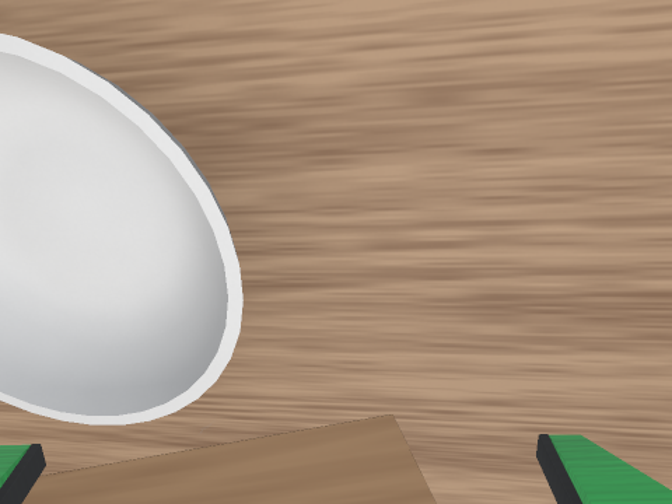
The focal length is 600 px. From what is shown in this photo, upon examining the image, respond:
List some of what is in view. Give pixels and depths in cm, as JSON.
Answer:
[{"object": "bowl", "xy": [52, 233], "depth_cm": 13.9}]

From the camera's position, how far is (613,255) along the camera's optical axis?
121 mm

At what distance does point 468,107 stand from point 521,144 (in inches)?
0.50

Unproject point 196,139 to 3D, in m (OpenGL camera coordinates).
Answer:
(-0.029, 0.024, -0.125)

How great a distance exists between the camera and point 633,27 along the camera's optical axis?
100mm

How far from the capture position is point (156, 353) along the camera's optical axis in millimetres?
142

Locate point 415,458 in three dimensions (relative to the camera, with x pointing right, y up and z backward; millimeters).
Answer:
(22, -56, -162)

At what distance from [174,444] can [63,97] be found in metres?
0.11

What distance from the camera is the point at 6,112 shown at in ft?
0.41

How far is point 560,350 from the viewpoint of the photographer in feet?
0.44

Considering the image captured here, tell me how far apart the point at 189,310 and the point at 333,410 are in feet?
0.16

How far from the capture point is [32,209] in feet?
0.45

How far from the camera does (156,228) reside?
134mm

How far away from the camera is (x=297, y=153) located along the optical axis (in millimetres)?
122

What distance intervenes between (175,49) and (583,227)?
8.8 cm
